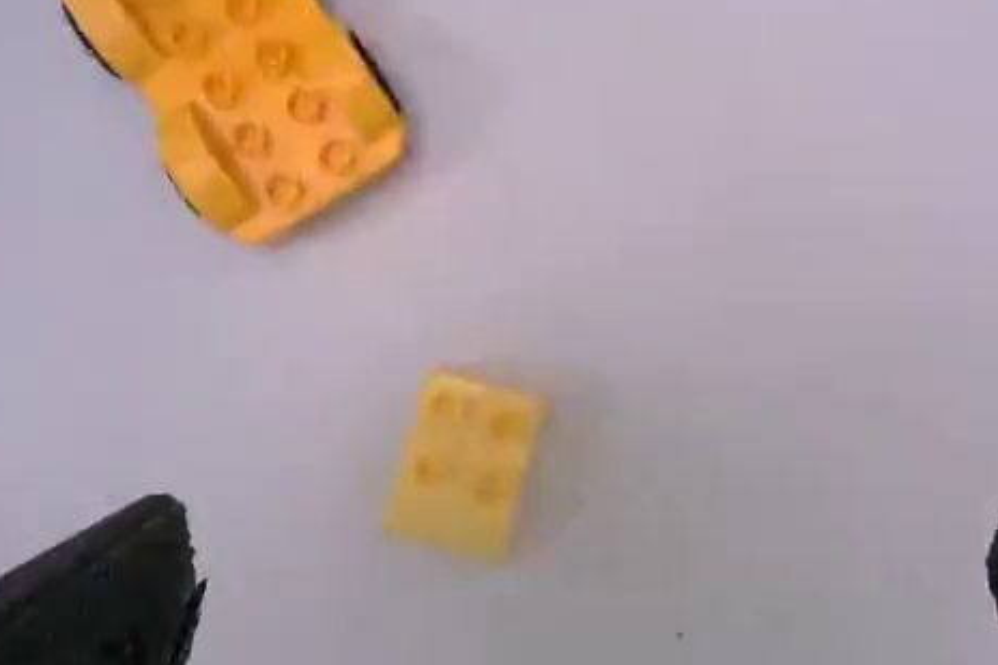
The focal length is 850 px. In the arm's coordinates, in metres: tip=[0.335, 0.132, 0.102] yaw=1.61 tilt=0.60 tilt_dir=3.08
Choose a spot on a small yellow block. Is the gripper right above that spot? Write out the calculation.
Small yellow block: at (472, 444)
Going straight down, the gripper lands at: (563, 429)
Error right in the image ~ -0.023 m
Error up in the image ~ -0.002 m
Image right, in the arm's axes = (cos(yaw), sin(yaw)) = (cos(1.61), sin(1.61)) = (-0.039, 0.999)
Image up, in the arm's axes = (-sin(yaw), cos(yaw)) = (-0.999, -0.039)
Move = error right * image right + error up * image up = -0.023 * (-0.039, 0.999) + (-0.002) * (-0.999, -0.039) = (0.003, -0.023) m
Target = tip + move = (0.335, 0.132) + (0.003, -0.023) = (0.338, 0.109) m
Distance to move = sqrt(0.003**2 + (-0.023)**2) = 0.023 m
Lined up (within 0.02 m)? 0.023 >= 0.02, so no
